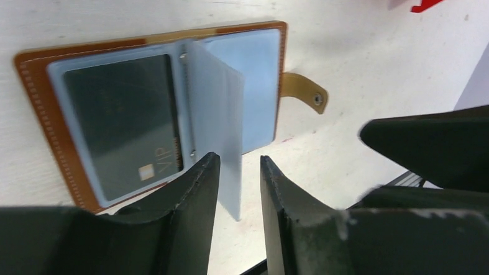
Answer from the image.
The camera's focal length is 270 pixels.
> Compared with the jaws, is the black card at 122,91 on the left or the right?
left
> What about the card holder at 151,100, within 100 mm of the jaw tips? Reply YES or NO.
YES
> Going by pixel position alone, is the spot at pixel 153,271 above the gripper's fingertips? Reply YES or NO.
NO
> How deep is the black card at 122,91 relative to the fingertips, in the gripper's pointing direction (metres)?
0.024 m
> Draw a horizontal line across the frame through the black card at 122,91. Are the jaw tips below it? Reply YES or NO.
YES
